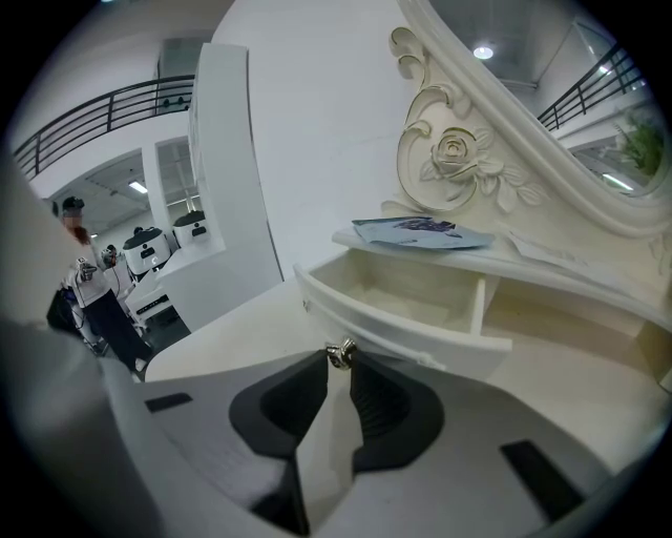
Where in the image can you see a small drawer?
[411, 306]

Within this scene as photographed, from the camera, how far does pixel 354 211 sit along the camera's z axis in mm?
389

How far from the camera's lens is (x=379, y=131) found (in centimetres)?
25.3

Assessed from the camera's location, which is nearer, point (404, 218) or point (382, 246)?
point (382, 246)

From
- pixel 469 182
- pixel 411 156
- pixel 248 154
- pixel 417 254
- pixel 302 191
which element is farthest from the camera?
pixel 248 154

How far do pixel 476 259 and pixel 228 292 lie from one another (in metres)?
0.93

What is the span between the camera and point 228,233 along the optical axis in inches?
25.98

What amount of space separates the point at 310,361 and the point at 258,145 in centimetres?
87.8

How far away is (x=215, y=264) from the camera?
2.132 feet

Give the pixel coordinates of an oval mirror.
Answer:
(545,115)

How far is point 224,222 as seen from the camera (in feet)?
2.07

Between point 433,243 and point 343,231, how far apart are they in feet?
0.33

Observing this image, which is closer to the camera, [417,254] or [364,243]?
[417,254]

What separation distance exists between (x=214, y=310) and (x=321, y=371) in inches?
34.30

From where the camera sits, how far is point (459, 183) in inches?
6.18

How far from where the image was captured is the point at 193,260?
0.61 m

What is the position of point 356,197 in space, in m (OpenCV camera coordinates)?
(0.049, -0.185, 0.365)

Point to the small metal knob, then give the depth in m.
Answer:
[339, 353], 0.103 m

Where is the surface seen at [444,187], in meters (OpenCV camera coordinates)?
(0.146, -0.114, 0.174)

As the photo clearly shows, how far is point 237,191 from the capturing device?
634 millimetres
